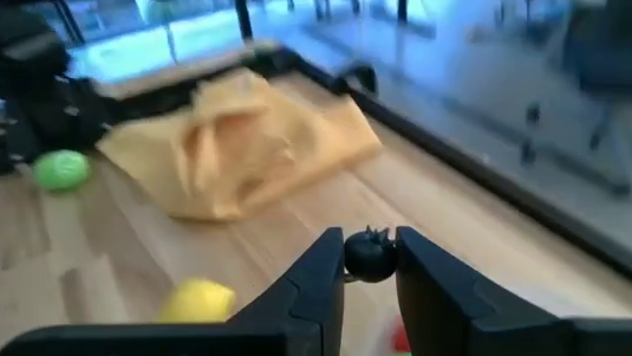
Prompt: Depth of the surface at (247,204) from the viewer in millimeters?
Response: ~423 mm.

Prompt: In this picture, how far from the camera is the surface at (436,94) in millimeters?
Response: ~2284 mm.

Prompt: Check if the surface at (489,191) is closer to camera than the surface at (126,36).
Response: Yes.

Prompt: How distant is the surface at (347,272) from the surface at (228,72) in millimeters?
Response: ~653 mm.

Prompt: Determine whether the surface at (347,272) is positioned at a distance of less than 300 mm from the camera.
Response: Yes.

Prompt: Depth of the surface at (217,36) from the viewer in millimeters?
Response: ~3142 mm.

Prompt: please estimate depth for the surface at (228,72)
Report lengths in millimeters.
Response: ~699 mm.

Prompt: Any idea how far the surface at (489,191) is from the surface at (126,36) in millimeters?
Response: ~3632 mm.

